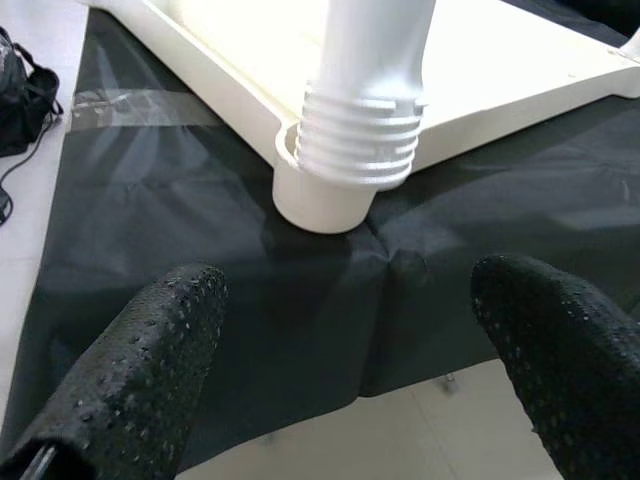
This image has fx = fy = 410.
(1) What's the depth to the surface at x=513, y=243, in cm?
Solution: That's 20.9 centimeters.
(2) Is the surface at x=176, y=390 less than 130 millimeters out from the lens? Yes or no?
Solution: yes
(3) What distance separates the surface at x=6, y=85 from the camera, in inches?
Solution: Depth: 44.0 inches.
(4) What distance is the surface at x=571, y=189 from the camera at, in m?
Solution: The surface at x=571, y=189 sits about 0.240 meters away.
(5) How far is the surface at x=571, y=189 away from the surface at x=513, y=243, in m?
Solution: Straight line: 0.067 meters.
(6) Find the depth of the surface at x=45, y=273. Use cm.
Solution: I'd estimate 15.3 centimeters.
